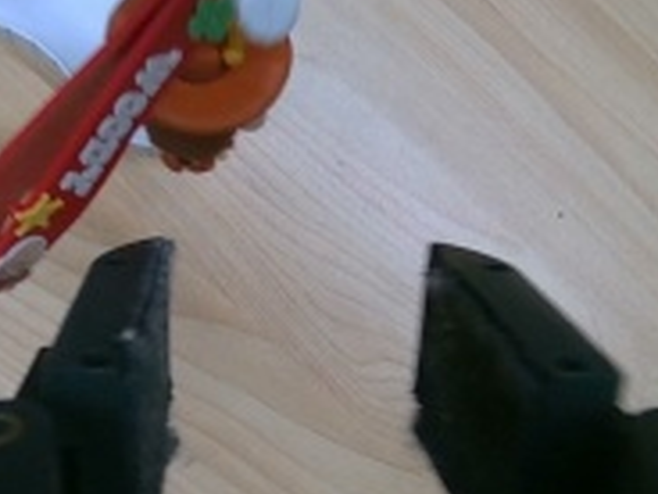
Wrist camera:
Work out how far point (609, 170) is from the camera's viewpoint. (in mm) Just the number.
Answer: 342
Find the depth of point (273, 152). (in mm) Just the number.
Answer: 306
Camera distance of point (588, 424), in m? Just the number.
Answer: 0.076
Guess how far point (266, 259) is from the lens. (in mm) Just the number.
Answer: 302
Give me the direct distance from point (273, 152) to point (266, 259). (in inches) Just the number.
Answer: 1.7
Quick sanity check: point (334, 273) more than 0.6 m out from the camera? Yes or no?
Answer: No
